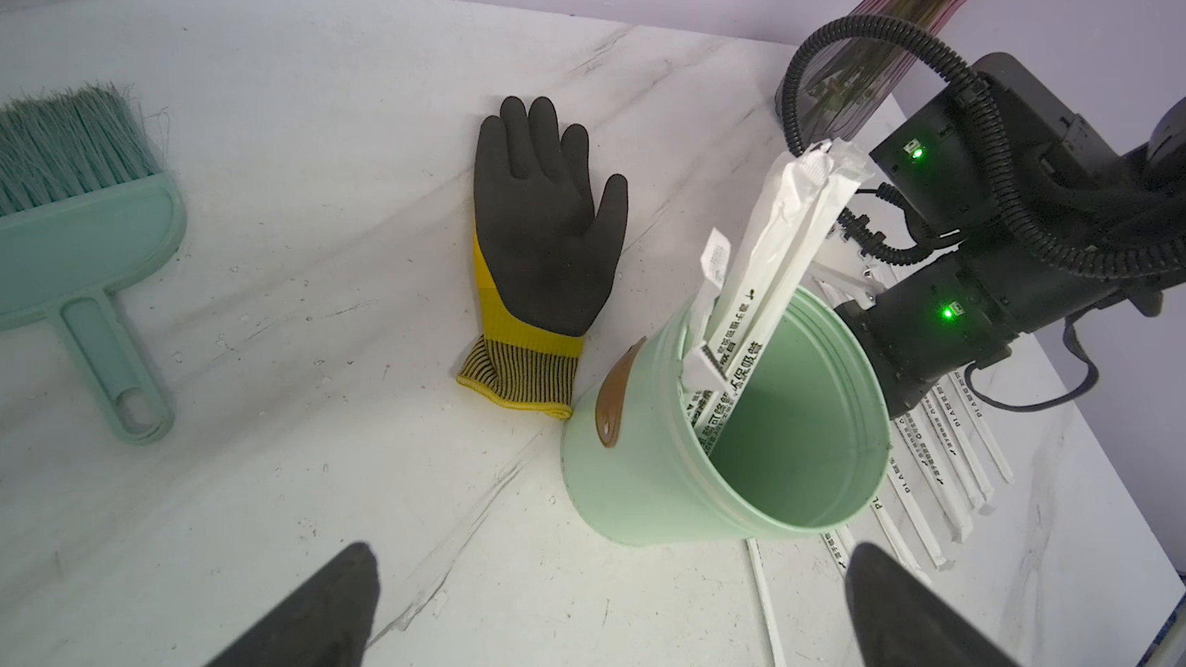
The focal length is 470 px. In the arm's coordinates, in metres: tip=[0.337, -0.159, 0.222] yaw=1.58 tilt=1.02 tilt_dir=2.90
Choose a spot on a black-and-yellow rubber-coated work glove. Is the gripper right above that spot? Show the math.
Black-and-yellow rubber-coated work glove: pixel (547, 218)
Spot straight below the gripper: (481, 578)
Gap right in the picture ≈ 0.016 m
Gap up in the picture ≈ 0.218 m
Picture right, in the arm's axes = (cos(yaw), sin(yaw)) = (cos(1.58), sin(1.58)) = (-0.009, 1.000)
Picture up, in the arm's axes = (-sin(yaw), cos(yaw)) = (-1.000, -0.009)
Move = gap right × picture right + gap up × picture up = 0.016 × (-0.009, 1.000) + 0.218 × (-1.000, -0.009) = (-0.218, 0.014) m
Goal = tip + move = (0.337, -0.159) + (-0.218, 0.014) = (0.119, -0.145) m
Distance to move = √((-0.218)² + 0.014²) = 0.218 m
Lined up (within 0.02 m)? 0.218 ≥ 0.02, so no
